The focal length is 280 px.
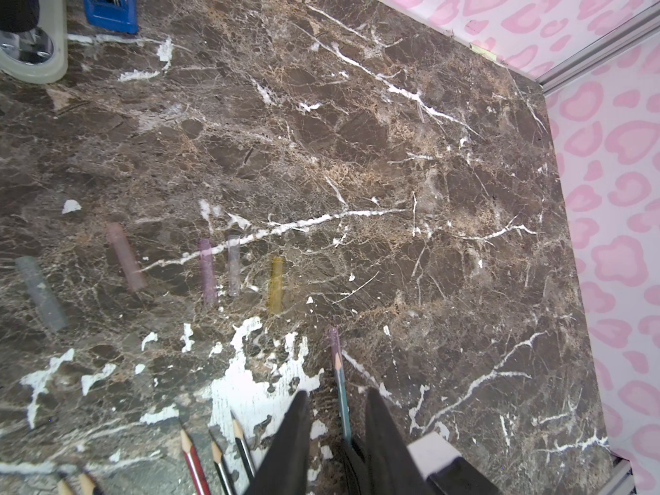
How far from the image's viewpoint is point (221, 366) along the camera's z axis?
0.224 metres

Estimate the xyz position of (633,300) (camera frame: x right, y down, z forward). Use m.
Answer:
(0.569, 0.092, 0.503)

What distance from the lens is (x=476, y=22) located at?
460 millimetres

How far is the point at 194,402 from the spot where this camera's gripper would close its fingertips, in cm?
16.7

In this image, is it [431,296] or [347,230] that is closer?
[347,230]

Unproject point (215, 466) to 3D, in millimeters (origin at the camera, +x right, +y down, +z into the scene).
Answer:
(-85, 153, 210)

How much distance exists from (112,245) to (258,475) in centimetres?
20.3

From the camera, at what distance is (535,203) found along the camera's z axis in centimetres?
48.6

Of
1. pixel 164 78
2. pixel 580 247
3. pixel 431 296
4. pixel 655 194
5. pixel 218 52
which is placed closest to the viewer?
pixel 164 78

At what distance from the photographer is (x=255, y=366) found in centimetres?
23.5

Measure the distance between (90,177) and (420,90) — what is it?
15.19 inches

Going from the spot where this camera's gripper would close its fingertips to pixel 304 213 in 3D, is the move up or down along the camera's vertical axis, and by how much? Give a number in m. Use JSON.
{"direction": "up", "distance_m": 0.082}

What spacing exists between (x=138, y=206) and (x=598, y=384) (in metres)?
0.823

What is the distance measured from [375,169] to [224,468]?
301 millimetres

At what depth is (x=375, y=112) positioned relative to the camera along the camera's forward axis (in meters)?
0.342

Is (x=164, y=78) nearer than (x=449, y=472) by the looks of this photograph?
No

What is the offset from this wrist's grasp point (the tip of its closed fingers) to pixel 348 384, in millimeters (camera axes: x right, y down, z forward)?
(16, 76, 176)

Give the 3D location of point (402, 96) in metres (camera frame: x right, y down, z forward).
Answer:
(0.098, -0.190, 0.369)

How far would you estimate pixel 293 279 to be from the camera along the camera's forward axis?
0.262 meters

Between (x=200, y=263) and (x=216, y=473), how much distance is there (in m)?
0.149

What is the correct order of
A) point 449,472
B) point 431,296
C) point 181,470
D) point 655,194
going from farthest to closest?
point 655,194 > point 431,296 > point 181,470 > point 449,472

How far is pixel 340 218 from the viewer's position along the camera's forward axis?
296 mm

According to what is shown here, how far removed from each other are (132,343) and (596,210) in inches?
30.43

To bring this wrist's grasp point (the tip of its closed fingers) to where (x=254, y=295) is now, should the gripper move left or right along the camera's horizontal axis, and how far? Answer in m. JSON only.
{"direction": "left", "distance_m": 0.068}

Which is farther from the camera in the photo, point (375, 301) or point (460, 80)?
point (460, 80)

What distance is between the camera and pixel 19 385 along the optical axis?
17.3 centimetres

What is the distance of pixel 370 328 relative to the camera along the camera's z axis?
29.2cm
